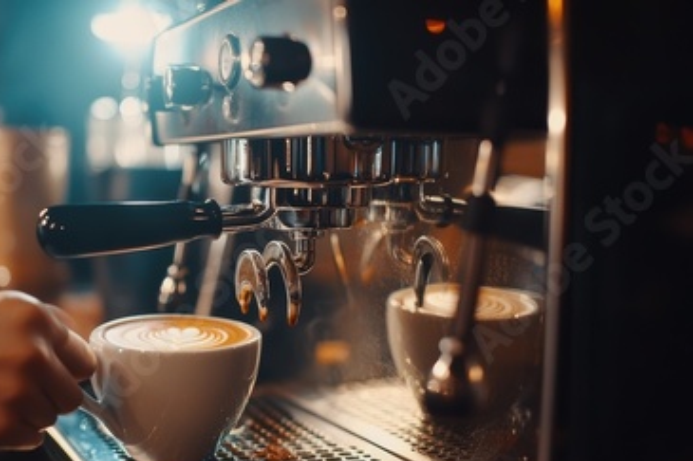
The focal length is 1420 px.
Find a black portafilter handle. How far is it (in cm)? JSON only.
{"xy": [124, 226], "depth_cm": 87.7}
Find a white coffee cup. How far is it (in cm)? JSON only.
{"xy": [171, 384], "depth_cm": 93.3}
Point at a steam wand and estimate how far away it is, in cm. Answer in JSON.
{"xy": [454, 348], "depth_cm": 78.9}
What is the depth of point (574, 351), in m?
0.802
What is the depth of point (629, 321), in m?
0.813
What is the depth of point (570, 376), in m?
0.801
